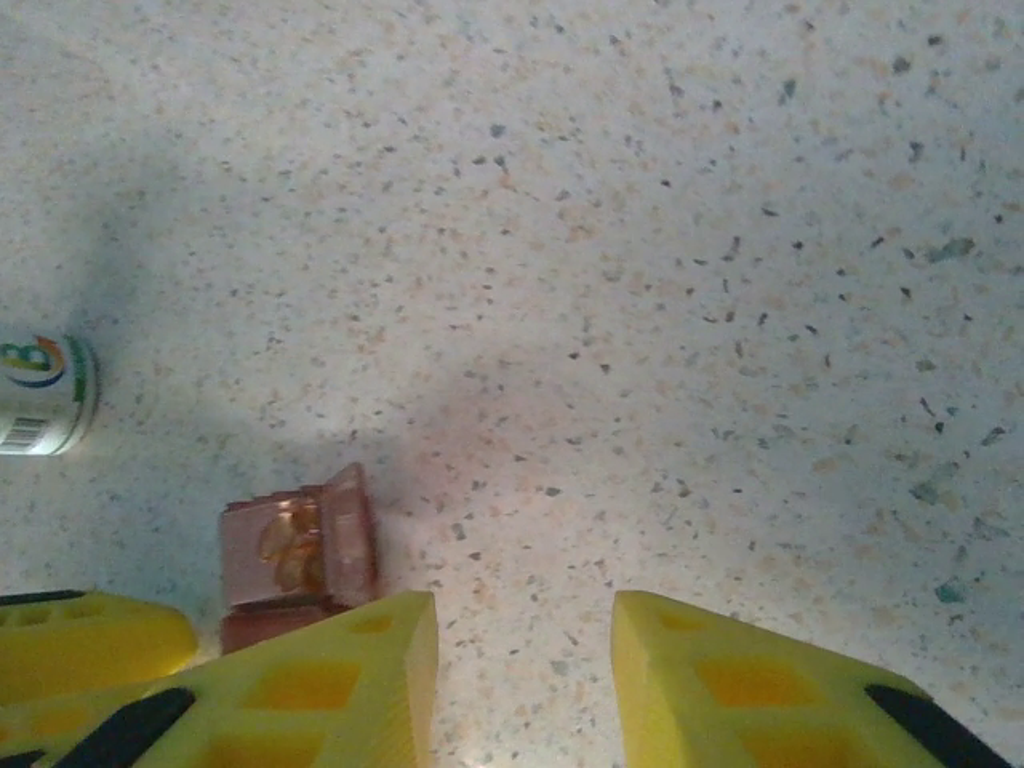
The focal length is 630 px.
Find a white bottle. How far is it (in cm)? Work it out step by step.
Pixel: (48, 372)
Edges: (48, 335), (48, 453)
Span in the image = 453 - 335 = 118 px
Real span ≈ 4.7 cm
Distance from the camera = focal length * real span / span in the image = 630 * 4.7 / 118 = 25.1 cm
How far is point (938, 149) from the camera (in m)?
0.116
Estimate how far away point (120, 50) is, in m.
0.276
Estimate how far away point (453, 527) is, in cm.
15.9
